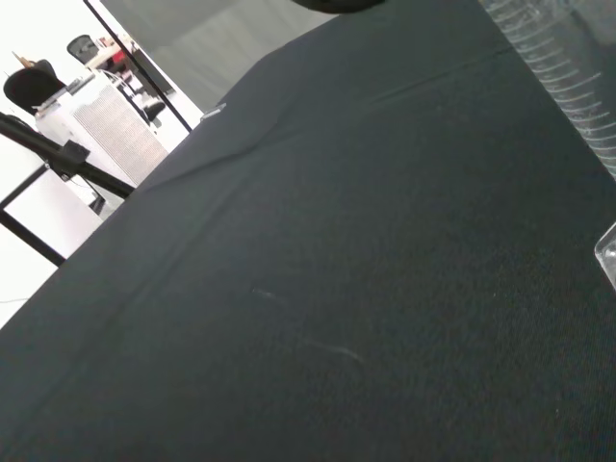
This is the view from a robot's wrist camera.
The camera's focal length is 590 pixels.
Q: Depth reading at the surface at 567,432? No need to be exact.
A: 178 mm
Q: Give me the range from the camera to the surface at 189,276. No need to be exact.
A: 434 mm
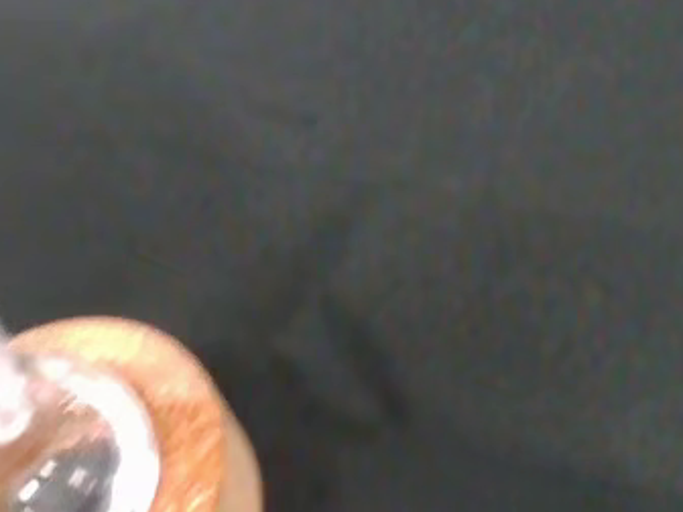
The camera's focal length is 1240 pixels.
Q: Depth reading at the surface at 185,364? No need to be exact.
A: 272 mm
Q: Give me the range from the camera to the surface at 47,228. No need to be exact.
A: 349 mm
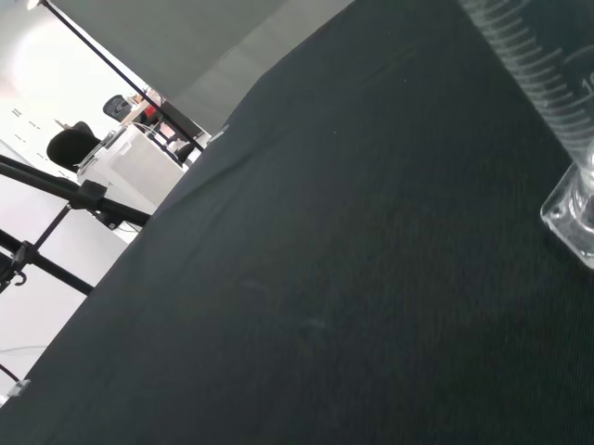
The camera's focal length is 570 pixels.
Q: Depth reading at the surface at 83,311? No need to be exact.
A: 634 mm
Q: Give me the range from the camera to the surface at 165,277. No need to be exact.
A: 486 mm
